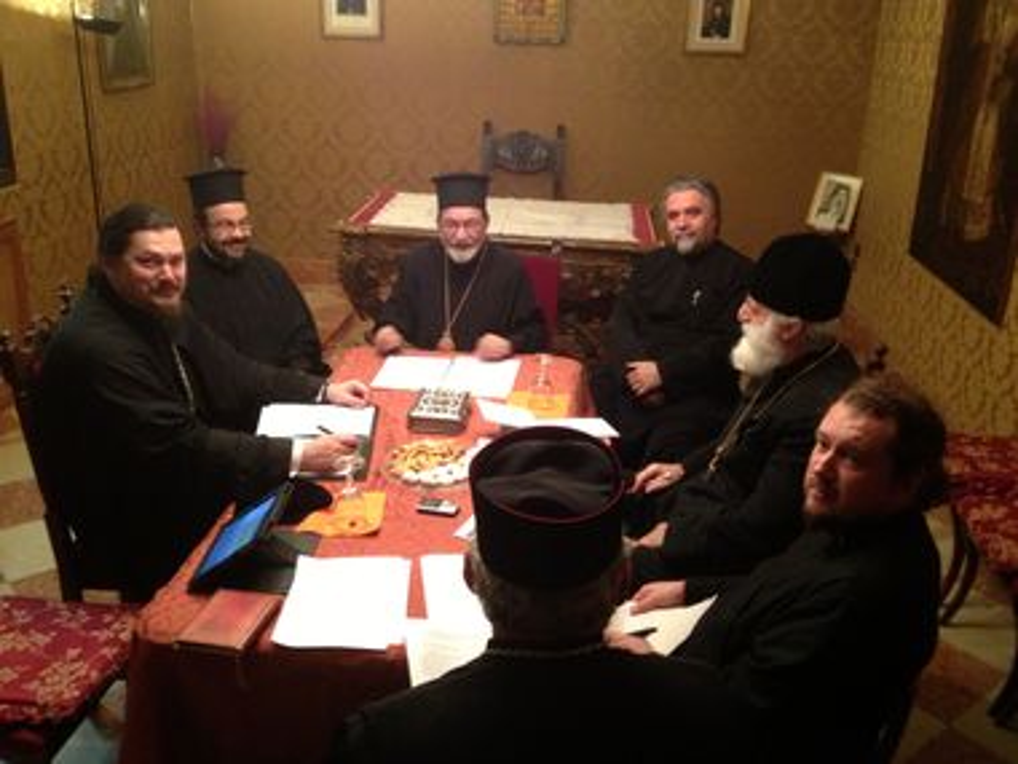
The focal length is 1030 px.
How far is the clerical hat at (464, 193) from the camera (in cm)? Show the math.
Endpoints: (431, 180), (489, 180)
Physical size ≈ 19.9 cm
Size in pixels = 489 - 431 = 58 px
Depth = focal length × physical size / size in pixels = 1030 × 19.9 / 58 = 353.4 cm
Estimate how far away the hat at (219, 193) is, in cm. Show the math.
Endpoints: (189, 191), (244, 178)
Physical size ≈ 19.0 cm
Size in pixels = √((244 - 189)² + (191 - 178)²) = 57 px
Depth = focal length × physical size / size in pixels = 1030 × 19.0 / 57 = 343.3 cm
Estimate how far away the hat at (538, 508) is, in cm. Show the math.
Endpoints: (548, 427), (548, 590)
Physical size ≈ 20.6 cm
Size in pixels = 590 - 427 = 163 px
Depth = focal length × physical size / size in pixels = 1030 × 20.6 / 163 = 130.2 cm
